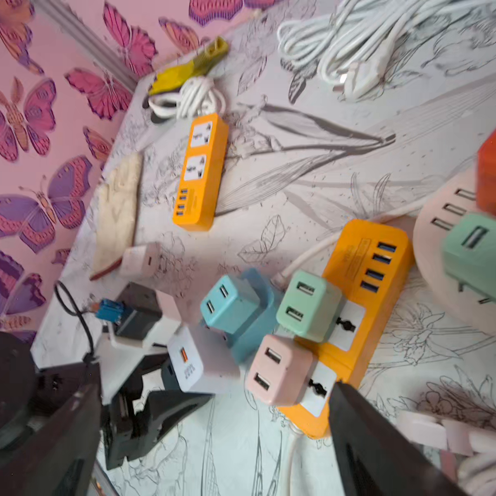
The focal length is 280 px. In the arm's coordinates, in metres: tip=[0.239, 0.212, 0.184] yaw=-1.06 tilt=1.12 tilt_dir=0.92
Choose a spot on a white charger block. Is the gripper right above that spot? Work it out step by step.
White charger block: at (206, 367)
Going straight down, the gripper lands at: (359, 408)
Error right in the image ≈ -0.090 m
Error up in the image ≈ 0.026 m
Image right, in the arm's axes = (cos(yaw), sin(yaw)) = (cos(-1.06), sin(-1.06)) = (0.489, -0.872)
Image up, in the arm's axes = (-sin(yaw), cos(yaw)) = (0.872, 0.489)
Move = error right · image right + error up · image up = -0.090 · (0.489, -0.872) + 0.026 · (0.872, 0.489) = (-0.021, 0.091) m
Goal = tip + move = (0.239, 0.212) + (-0.021, 0.091) = (0.218, 0.303) m
Distance to move = √((-0.021)² + 0.091²) = 0.093 m
Lined up (within 0.02 m)? 0.093 ≥ 0.02, so no
